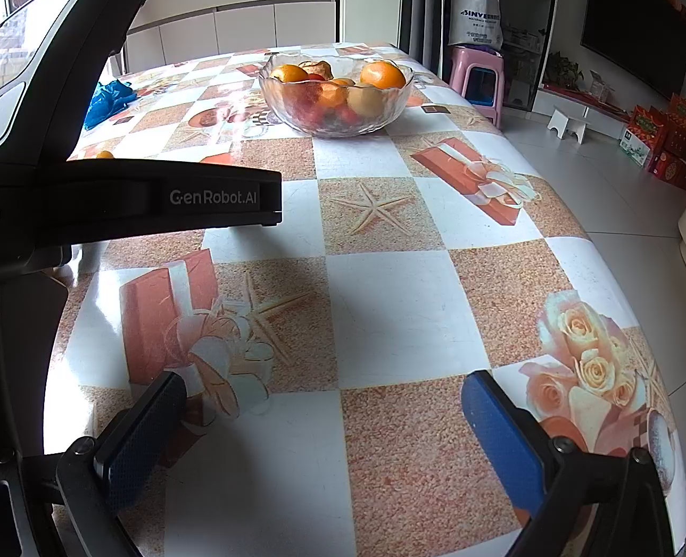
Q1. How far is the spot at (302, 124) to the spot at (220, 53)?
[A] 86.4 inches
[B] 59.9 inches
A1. B

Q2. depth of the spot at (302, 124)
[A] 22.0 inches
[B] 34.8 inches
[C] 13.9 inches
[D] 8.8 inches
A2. D

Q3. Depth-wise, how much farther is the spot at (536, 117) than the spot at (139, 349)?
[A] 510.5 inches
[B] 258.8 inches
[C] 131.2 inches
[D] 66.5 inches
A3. D

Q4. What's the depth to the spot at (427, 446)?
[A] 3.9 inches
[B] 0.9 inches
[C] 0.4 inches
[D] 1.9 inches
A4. A

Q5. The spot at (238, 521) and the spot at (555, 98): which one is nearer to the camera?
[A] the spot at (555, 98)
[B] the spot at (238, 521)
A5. B

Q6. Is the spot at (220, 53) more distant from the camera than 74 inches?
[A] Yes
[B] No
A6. B

